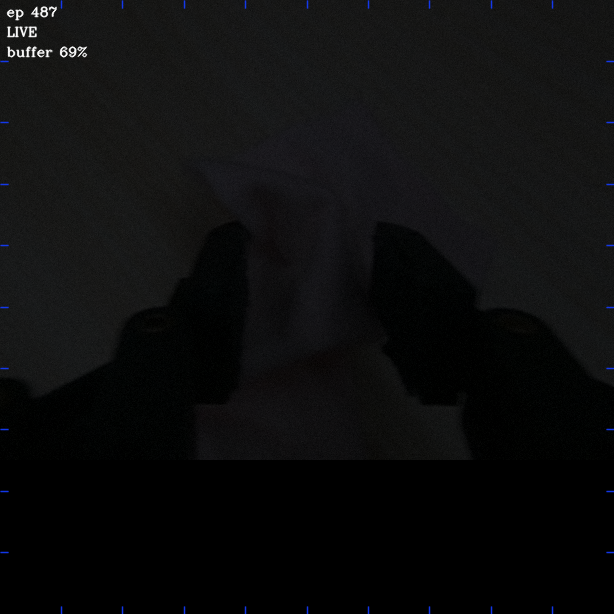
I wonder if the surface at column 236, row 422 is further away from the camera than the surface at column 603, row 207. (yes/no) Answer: No.
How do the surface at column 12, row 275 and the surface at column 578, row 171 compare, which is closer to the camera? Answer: The surface at column 12, row 275.
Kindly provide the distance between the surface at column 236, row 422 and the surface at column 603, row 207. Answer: 5.1 inches.
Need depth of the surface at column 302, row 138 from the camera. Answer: 5.0 inches.
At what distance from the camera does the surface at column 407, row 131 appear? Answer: 5.6 inches.
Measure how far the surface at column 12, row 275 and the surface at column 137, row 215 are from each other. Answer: 1.6 inches.
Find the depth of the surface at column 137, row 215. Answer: 5.1 inches.
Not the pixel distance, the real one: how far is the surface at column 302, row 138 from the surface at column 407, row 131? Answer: 1.5 inches.
